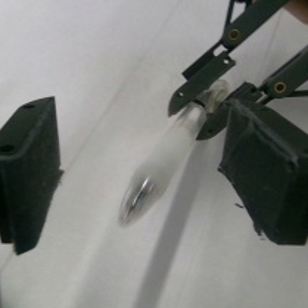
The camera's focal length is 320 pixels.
How far away from the viewer does the point at (297, 117) sit? I need it in cm. Round it. Number only.
26
For my depth test, please say which of the point at (133, 16) and the point at (36, 201) is the farther object.
point at (133, 16)
Can you tell me whether the point at (236, 208) or the point at (268, 146) is closer to the camera?
point at (268, 146)
Estimate the distance between the camera and the point at (40, 291). I need it in cm. Round it. Number only.
16
how far is the point at (133, 16) from the point at (100, 245) in real life
I need it in cm. Round it. Number only.
20
